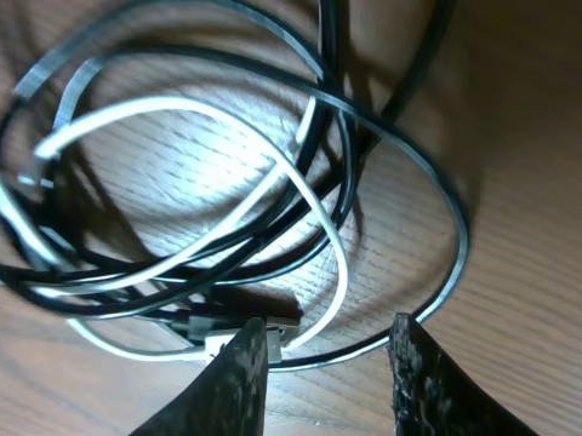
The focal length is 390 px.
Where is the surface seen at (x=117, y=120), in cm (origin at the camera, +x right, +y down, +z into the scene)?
(-5.5, -3.1, 12.8)

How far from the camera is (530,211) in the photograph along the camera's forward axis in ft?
0.374

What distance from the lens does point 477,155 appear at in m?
0.110

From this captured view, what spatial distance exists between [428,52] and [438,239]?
5.7 cm

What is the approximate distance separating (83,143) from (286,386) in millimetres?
123

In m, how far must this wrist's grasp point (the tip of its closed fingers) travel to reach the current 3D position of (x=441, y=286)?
0.055

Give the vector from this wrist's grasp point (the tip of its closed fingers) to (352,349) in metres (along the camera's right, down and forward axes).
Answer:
(0.016, 0.016, 0.055)

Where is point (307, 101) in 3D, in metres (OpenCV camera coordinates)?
(0.005, -0.034, 0.113)

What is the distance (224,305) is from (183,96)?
79 millimetres

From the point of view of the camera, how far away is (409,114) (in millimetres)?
109

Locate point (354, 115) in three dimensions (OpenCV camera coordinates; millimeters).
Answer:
(17, -28, 105)

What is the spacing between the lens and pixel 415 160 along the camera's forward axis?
0.353 ft

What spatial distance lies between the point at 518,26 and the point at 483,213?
0.173 ft

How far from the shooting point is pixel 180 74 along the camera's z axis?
0.385 feet

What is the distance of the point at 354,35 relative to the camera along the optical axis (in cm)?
10.3

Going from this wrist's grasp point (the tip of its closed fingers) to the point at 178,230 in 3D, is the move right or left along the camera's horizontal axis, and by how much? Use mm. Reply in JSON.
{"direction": "left", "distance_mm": 47}

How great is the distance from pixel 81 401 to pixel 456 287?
0.189 m

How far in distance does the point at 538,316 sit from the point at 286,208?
95mm

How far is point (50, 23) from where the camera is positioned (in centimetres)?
11.8

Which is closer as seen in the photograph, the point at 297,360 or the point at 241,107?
the point at 241,107

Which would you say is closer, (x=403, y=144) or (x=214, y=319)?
(x=403, y=144)

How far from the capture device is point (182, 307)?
0.501ft

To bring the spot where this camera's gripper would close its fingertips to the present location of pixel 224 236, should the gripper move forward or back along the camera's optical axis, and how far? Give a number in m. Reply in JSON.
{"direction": "forward", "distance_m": 0.037}

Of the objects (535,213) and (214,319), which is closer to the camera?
(535,213)

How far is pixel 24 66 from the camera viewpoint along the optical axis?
12.6cm
